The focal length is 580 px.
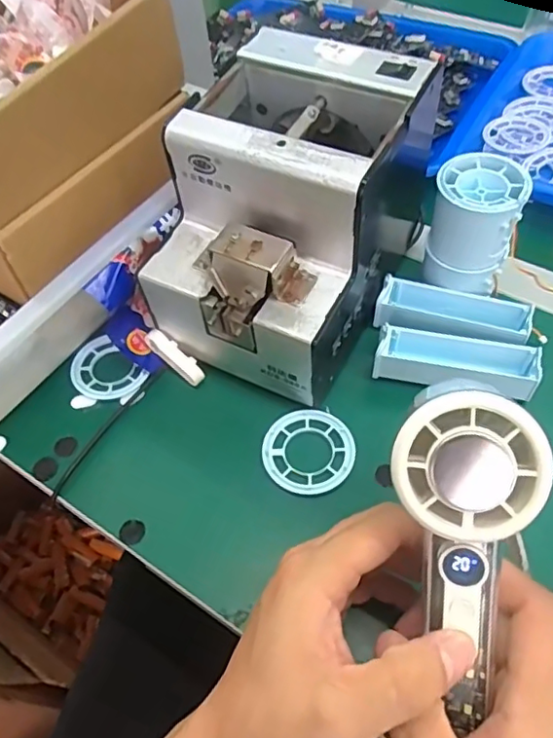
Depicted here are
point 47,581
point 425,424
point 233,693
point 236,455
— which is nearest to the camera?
point 425,424

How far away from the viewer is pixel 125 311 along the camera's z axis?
40.4 centimetres

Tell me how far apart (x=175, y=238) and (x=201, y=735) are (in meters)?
0.273

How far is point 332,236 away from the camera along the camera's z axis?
33.0 centimetres

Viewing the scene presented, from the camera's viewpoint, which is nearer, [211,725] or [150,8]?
[211,725]

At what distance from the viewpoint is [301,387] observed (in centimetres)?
36.7

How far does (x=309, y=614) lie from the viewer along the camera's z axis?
0.242 m

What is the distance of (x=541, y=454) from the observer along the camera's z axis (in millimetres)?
212

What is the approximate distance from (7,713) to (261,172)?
766 mm

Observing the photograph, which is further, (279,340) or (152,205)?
(152,205)

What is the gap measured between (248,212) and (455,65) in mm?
374

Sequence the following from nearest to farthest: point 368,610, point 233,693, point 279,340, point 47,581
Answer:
1. point 233,693
2. point 368,610
3. point 279,340
4. point 47,581

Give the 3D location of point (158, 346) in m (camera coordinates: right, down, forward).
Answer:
(-0.081, -0.016, 0.397)

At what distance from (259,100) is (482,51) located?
13.37 inches

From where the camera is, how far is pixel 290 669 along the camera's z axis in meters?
0.231

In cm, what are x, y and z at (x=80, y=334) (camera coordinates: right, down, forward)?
(-14.0, -2.5, 41.4)

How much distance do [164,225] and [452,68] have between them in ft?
1.263

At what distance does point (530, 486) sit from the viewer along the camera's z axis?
0.708ft

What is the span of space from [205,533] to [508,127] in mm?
445

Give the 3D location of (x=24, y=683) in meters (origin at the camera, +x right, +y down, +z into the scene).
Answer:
(-0.327, 0.410, 0.754)

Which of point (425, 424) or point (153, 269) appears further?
point (153, 269)

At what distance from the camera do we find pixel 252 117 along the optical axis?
39.5 cm

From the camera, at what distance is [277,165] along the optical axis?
0.310 m
